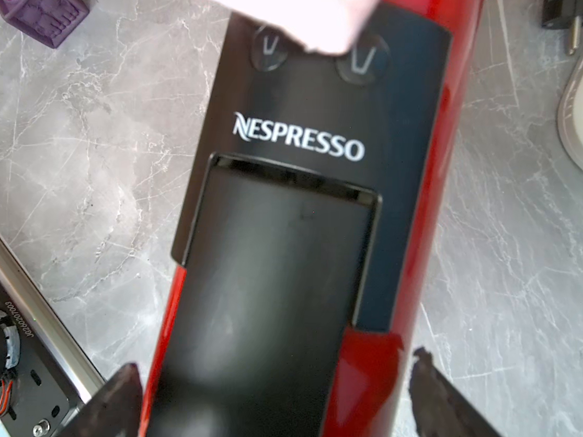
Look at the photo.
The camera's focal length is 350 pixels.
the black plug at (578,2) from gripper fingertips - 28 centimetres
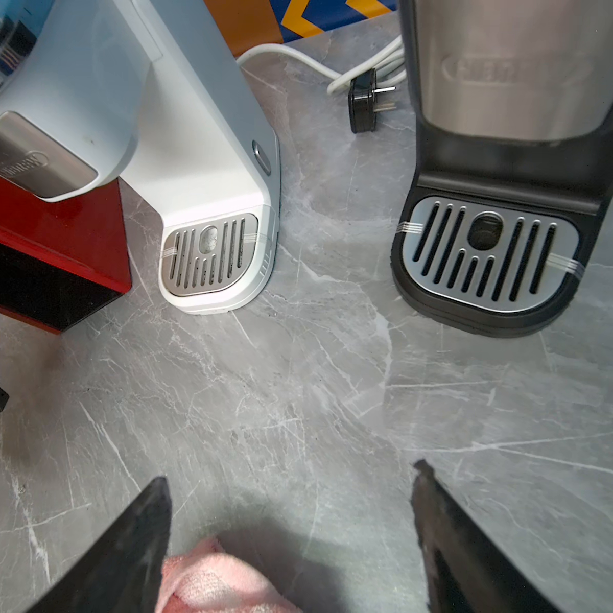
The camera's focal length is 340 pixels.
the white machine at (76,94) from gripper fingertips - 19 centimetres
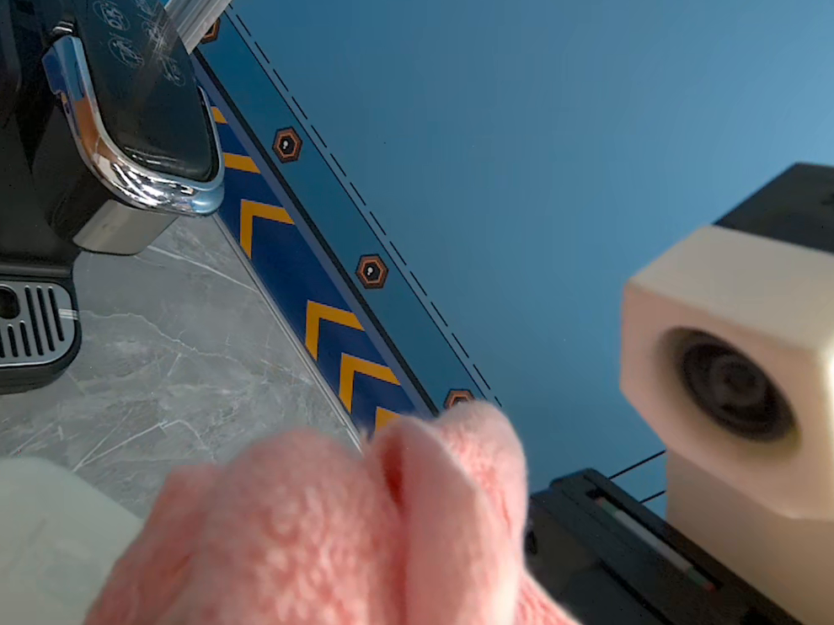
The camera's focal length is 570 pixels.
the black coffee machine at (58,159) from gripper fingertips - 32 centimetres
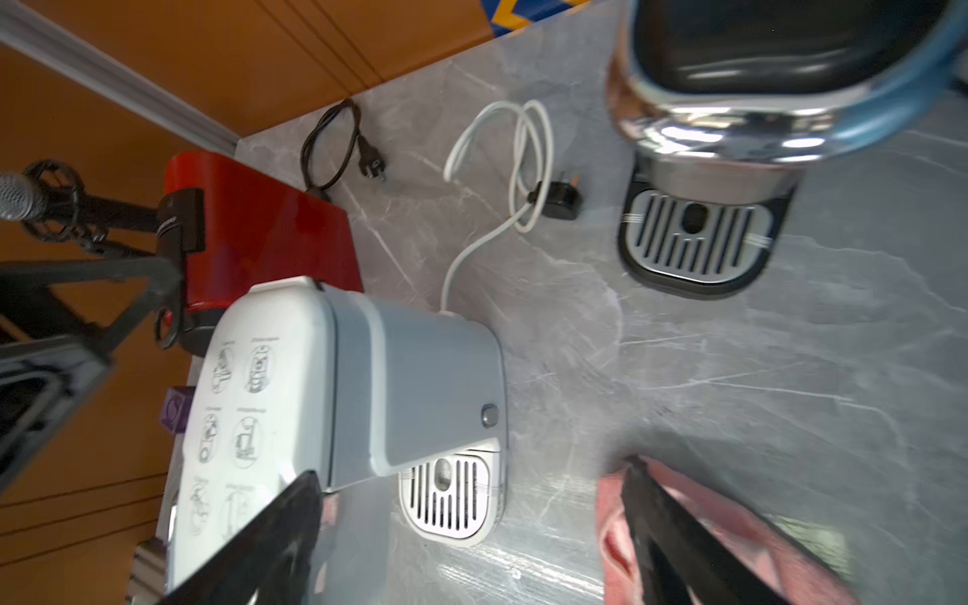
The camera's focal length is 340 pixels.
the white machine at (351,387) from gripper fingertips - 11 centimetres
